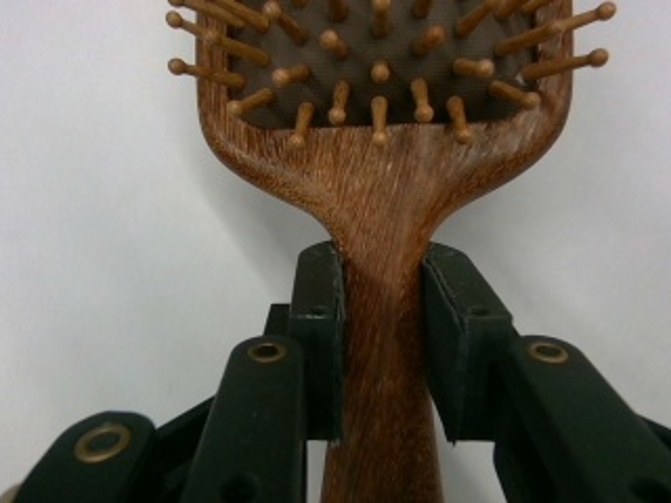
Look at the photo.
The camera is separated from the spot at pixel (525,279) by 5.3 in.
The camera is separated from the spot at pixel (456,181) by 3.2 in.
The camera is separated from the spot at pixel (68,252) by 5.4 in.
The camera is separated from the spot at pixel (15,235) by 5.5 in.
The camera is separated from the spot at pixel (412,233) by 3.2 in.
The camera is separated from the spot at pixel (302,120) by 3.2 in.
